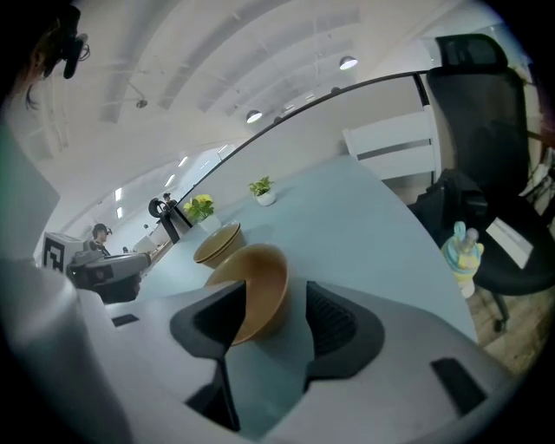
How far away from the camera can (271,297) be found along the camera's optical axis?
0.138m

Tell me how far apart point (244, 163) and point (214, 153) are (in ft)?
16.144

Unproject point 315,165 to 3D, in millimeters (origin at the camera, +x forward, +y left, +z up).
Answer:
(568, -171, 252)

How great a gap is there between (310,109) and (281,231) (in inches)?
20.78

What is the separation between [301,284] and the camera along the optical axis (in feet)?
0.465

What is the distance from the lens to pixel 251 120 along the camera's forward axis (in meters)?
3.327

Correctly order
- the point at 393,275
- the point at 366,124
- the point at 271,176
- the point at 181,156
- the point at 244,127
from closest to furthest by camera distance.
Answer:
the point at 393,275 → the point at 366,124 → the point at 271,176 → the point at 181,156 → the point at 244,127

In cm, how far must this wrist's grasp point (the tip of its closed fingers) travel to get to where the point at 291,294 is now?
5.0

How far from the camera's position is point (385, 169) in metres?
0.415

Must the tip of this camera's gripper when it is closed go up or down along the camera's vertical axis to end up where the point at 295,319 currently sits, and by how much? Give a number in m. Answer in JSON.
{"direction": "down", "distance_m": 0.046}

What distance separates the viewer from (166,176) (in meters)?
3.746

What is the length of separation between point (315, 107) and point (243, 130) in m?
5.474

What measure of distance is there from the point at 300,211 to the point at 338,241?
0.135m

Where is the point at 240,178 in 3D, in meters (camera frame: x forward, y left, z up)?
(0.715, 0.216, 0.237)

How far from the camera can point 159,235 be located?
1.550m

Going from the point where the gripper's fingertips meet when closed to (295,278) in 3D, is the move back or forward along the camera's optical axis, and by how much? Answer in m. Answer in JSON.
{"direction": "forward", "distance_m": 0.046}

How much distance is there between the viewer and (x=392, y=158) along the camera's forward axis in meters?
0.381

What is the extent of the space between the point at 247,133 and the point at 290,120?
5582 millimetres

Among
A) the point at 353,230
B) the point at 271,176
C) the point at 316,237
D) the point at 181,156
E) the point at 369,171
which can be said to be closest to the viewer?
the point at 353,230

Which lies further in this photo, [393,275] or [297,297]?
[297,297]

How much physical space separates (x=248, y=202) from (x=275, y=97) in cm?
544.5

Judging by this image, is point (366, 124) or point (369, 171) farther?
point (366, 124)

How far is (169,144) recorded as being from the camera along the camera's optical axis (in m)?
2.500

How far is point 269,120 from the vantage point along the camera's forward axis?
186.46 inches

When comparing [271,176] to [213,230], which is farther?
[271,176]

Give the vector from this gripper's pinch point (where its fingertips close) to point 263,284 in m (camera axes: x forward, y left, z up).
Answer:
(0.050, 0.013, -0.030)

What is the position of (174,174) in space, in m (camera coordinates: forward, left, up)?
(3.981, 3.861, 1.669)
